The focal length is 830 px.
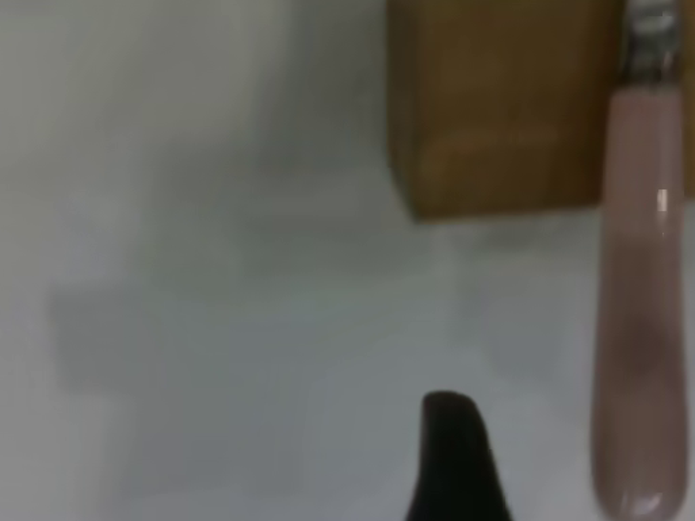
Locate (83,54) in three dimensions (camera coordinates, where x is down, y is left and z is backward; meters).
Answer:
(-0.036, 0.046, -0.144)

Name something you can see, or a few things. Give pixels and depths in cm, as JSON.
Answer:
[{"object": "pink spoon", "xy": [640, 336], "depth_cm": 11.5}]

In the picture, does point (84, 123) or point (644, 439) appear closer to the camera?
point (644, 439)

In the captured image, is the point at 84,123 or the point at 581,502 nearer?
the point at 84,123

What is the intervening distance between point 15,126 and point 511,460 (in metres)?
0.118

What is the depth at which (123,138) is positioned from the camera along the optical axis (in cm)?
14.9

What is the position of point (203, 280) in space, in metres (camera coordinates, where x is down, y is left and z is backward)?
(0.004, 0.028, -0.159)

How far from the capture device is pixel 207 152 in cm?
15.1

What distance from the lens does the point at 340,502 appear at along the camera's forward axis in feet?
0.581

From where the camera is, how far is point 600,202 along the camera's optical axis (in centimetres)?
12.8

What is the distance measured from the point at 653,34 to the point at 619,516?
66 millimetres

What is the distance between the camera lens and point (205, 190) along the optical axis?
15.3 centimetres

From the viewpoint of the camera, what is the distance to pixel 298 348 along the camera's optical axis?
16.5cm

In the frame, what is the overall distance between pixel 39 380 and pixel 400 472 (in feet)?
0.249

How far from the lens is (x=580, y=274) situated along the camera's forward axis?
0.538 ft

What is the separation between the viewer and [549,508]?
0.181 m

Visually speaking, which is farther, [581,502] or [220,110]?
[581,502]

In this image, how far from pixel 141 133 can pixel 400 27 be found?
5.0 centimetres
